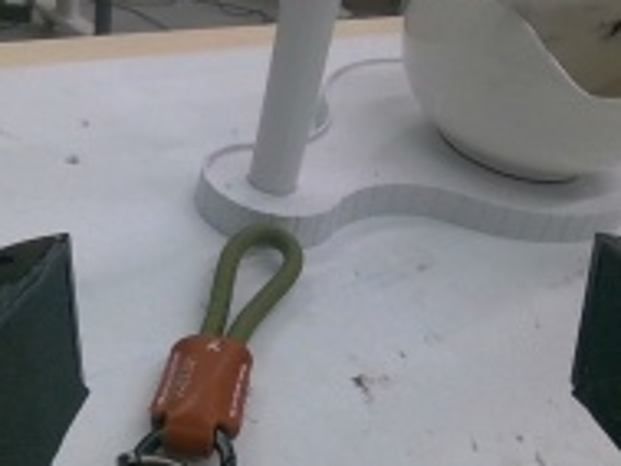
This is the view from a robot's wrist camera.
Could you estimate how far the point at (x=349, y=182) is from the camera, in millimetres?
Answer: around 310 mm
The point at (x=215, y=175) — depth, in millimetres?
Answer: around 287 mm
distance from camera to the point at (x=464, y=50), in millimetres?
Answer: around 306 mm
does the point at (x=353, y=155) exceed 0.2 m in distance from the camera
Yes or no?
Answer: yes
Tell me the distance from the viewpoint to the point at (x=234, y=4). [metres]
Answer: around 2.509 m
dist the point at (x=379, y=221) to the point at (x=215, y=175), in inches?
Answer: around 3.0 in
